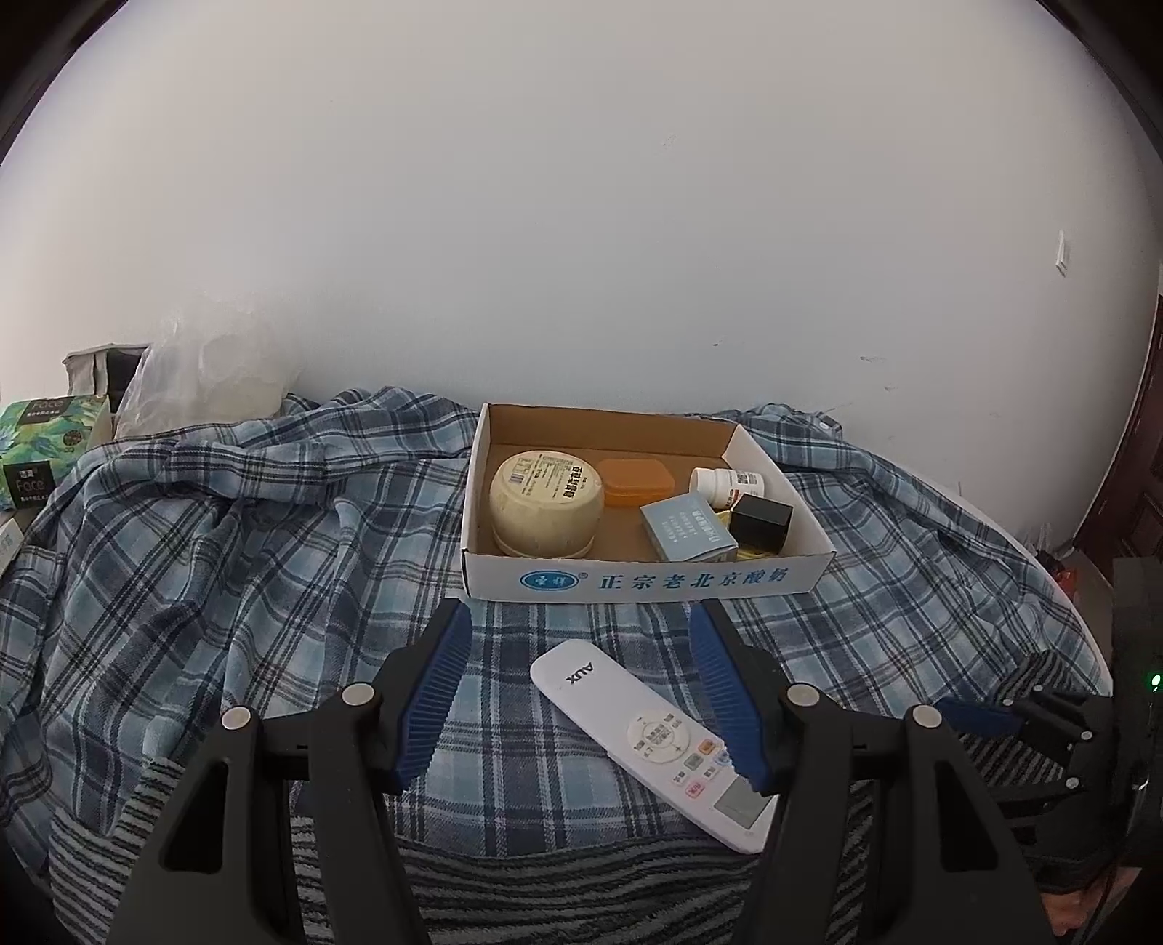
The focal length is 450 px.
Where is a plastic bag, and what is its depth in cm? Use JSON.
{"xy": [219, 366], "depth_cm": 26.8}
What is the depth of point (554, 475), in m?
0.28
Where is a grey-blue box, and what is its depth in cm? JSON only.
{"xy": [684, 529], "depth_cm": 29.0}
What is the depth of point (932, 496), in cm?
37.0
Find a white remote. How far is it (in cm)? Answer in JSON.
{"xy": [680, 759], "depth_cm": 16.6}
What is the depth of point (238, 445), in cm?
27.0
